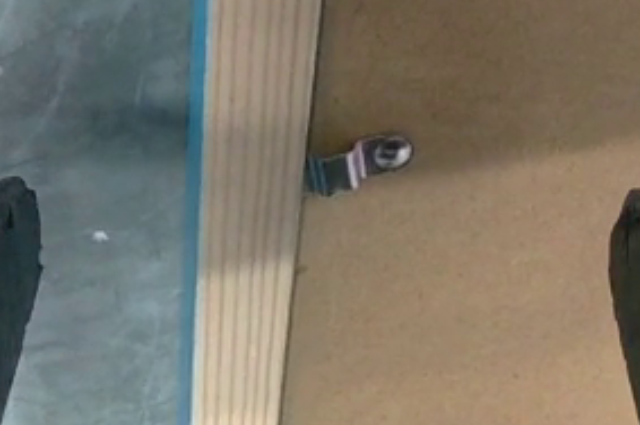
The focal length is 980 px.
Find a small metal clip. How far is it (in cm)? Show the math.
Position in the image: (383, 154)
Edges: (307, 183), (410, 144)
Apparent size = sqrt((410 - 307)**2 + (183 - 144)**2) = 110 px
Real size ~ 1.9 cm
Distance from the camera = focal length * real size / apparent size = 980 * 1.9 / 110 = 16.9 cm
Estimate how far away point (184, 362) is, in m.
0.184
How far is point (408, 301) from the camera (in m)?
0.184
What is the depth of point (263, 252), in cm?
17.0
